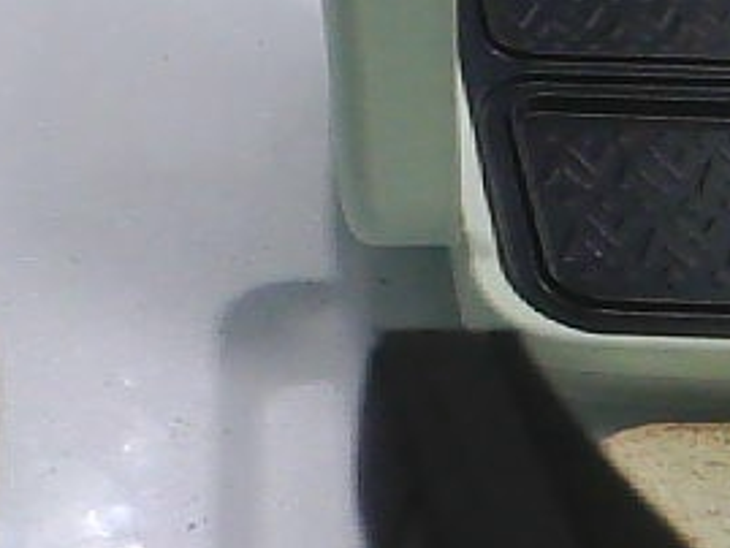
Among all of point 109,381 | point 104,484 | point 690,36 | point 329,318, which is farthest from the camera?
point 690,36

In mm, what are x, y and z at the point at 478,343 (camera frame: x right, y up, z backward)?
(9, -6, -116)

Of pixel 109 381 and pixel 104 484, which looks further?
pixel 109 381

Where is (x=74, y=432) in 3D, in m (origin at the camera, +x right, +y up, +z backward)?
(-0.096, -0.053, -0.443)

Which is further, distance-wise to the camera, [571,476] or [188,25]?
[188,25]

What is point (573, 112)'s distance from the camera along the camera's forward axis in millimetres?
498

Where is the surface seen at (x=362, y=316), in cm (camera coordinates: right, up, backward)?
(-0.1, -1.5, -49.2)

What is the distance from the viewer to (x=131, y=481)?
43.2cm

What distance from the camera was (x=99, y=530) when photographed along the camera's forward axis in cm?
41.9

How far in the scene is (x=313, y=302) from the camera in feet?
1.620

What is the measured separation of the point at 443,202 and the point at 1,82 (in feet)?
0.886

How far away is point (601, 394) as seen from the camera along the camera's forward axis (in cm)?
43.2

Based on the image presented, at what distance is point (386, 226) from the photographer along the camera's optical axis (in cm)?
37.9

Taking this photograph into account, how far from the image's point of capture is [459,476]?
97 mm

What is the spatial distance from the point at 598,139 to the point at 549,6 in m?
0.082

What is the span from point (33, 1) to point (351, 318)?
0.238 meters

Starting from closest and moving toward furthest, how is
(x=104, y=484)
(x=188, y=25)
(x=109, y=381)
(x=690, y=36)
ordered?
(x=104, y=484) < (x=109, y=381) < (x=690, y=36) < (x=188, y=25)

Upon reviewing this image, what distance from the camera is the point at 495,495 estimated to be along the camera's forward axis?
96 millimetres

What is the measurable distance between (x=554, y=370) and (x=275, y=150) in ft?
0.579

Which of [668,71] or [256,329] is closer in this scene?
[256,329]

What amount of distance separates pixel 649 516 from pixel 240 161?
45.6 centimetres

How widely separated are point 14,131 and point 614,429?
0.264m

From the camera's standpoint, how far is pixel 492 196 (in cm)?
45.8
